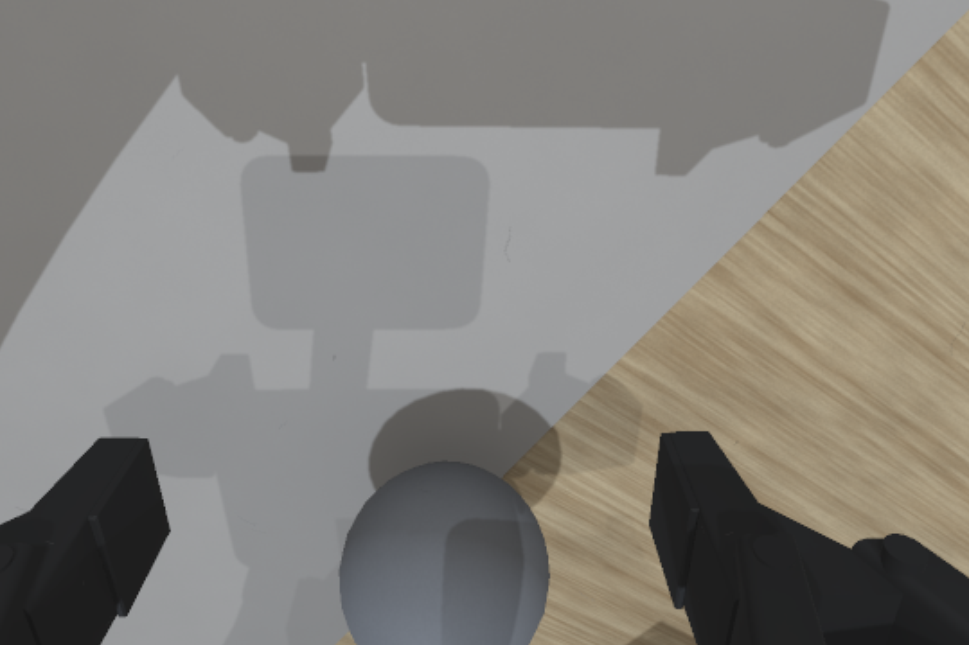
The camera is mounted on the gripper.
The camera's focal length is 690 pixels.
Question: In the wrist cam view, is pixel (x=786, y=189) up or down from where the gripper points, and by how much?
Answer: 2.1 cm up

Question: Give me the in-plane correction for aiming the gripper at the ball.
Answer: 0.3 cm to the right, 6.0 cm down

Question: Give the straight-line distance between pixel (x=937, y=347) and the tool tip.
Answer: 16.1 cm

Question: sideways offset pixel (x=489, y=230) vs gripper
Answer: 1.4 cm to the right

